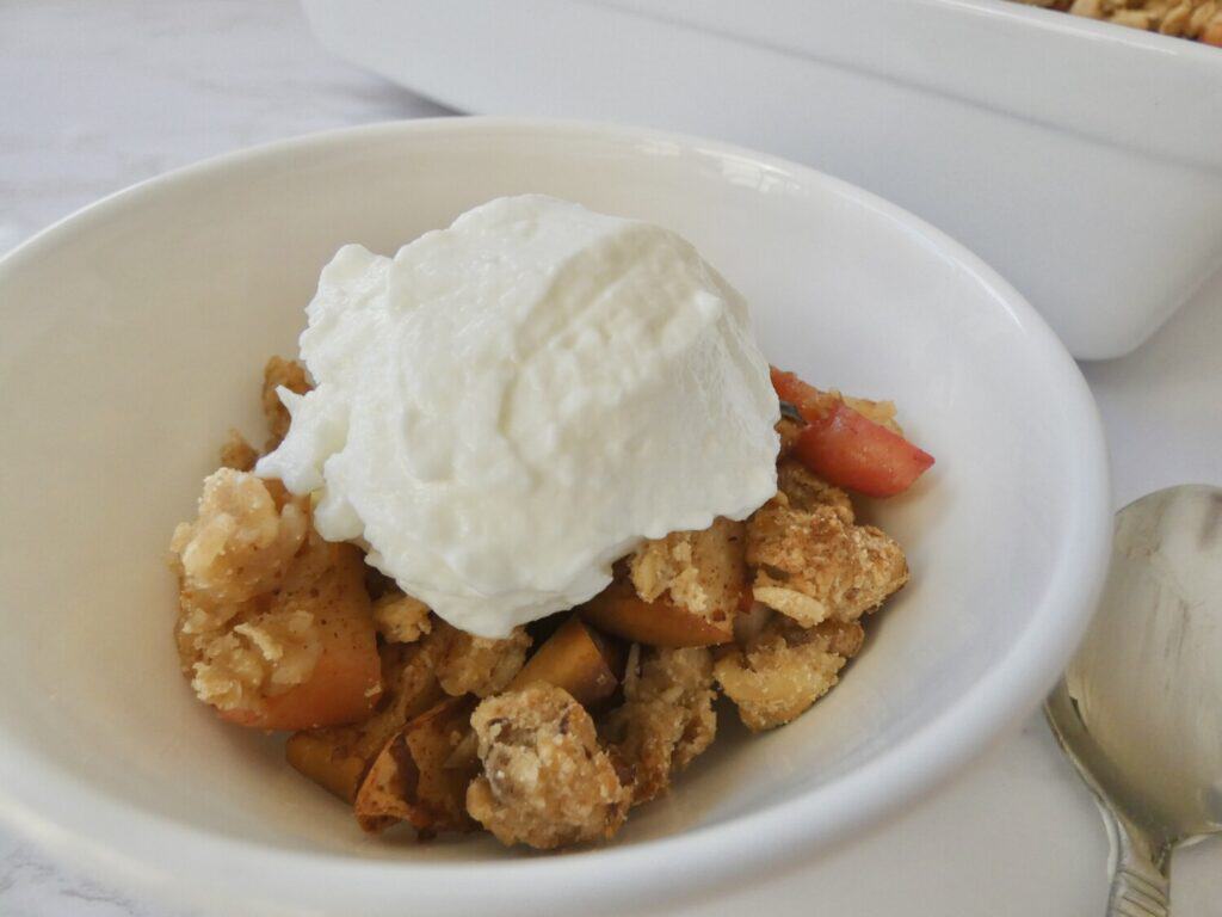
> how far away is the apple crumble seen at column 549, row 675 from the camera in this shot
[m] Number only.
0.172
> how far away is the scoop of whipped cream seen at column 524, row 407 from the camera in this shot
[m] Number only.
0.167
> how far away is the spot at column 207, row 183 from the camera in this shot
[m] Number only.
0.205
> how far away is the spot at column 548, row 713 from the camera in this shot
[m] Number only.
0.161
